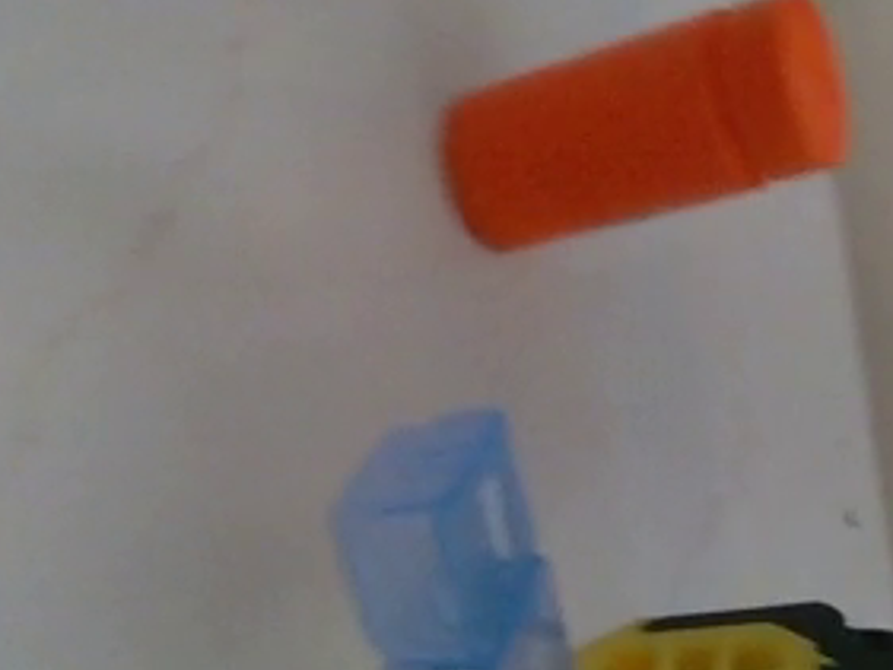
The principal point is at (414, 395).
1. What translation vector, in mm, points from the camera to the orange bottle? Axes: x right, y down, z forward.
63, -75, 341
